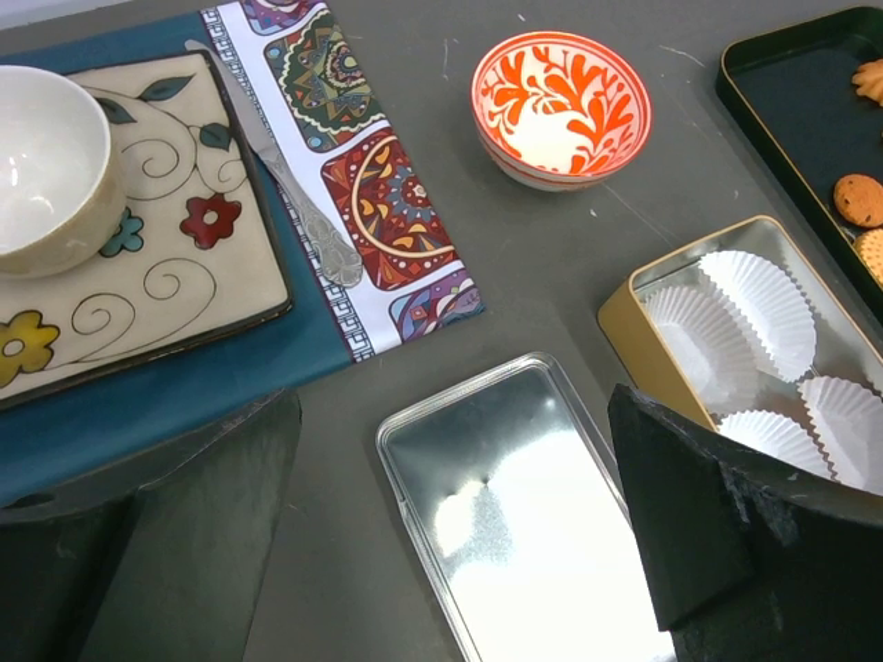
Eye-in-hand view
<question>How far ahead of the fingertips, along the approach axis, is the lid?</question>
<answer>3.7 centimetres.</answer>
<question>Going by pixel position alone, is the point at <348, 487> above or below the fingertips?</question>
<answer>In the photo, the point at <348, 487> is below the fingertips.</answer>
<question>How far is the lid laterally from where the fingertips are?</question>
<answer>Should be 3.5 centimetres right.</answer>
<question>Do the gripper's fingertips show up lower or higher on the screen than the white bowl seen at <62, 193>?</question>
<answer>In the photo, the gripper's fingertips appear lower than the white bowl seen at <62, 193>.</answer>
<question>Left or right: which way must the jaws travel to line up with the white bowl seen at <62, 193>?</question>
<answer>For the white bowl seen at <62, 193>, it's left.</answer>
